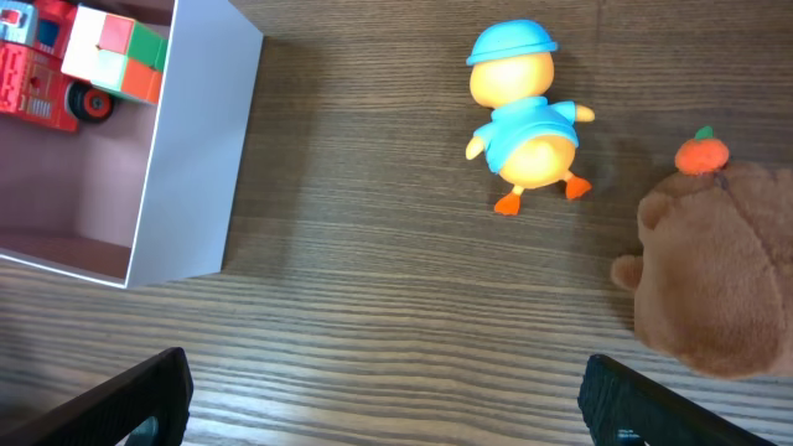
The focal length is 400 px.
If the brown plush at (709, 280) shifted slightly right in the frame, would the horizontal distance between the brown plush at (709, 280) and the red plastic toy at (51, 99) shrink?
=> no
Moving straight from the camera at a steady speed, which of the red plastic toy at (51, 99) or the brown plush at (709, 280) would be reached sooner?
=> the brown plush
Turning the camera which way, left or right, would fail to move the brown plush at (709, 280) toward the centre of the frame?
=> left
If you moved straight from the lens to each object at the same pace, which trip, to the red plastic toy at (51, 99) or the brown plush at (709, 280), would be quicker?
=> the brown plush
